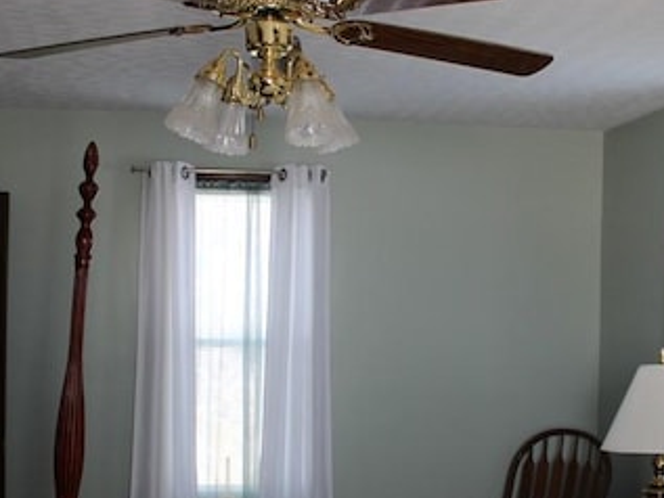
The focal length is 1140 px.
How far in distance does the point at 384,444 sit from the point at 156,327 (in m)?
1.19

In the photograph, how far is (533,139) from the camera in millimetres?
5396

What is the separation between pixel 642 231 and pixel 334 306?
1406 mm

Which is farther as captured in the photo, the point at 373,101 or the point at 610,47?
the point at 373,101

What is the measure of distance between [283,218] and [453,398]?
1.16m

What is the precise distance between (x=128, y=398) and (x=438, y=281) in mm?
1511

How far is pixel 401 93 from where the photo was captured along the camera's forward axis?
15.1ft

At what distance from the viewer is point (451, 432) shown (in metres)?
5.28

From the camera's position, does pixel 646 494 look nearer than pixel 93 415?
Yes

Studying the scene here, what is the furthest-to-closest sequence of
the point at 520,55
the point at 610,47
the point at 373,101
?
the point at 373,101, the point at 610,47, the point at 520,55

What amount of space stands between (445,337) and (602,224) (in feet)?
3.04

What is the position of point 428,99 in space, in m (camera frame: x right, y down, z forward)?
(0.40, -0.61, 4.73)

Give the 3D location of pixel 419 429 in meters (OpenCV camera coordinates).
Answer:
(0.41, 0.84, 5.27)

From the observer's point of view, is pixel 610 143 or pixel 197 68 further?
pixel 610 143

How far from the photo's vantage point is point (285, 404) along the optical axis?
5.00 metres

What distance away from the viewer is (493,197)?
17.6 ft

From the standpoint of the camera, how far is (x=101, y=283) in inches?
201

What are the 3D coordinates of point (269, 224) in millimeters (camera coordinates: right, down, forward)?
(-277, -105, 5090)

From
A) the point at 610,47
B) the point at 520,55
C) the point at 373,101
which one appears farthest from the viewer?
the point at 373,101

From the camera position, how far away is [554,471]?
5027 millimetres

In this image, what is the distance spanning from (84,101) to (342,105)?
3.56 ft

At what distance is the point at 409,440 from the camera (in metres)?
5.26

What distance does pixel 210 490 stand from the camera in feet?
16.5
